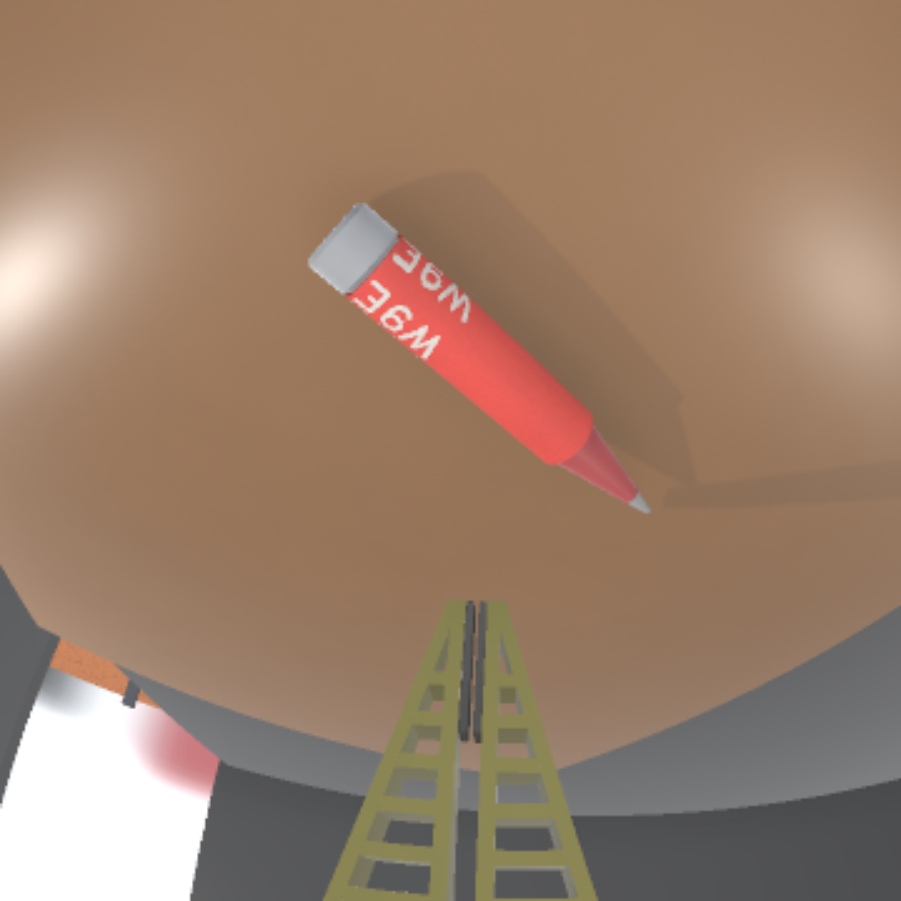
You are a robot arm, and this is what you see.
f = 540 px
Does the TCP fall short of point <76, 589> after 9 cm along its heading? No
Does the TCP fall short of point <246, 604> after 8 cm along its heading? No
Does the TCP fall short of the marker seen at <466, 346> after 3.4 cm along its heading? No
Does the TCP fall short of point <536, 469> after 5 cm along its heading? No
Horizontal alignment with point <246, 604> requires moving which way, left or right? left
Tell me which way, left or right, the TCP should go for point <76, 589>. left
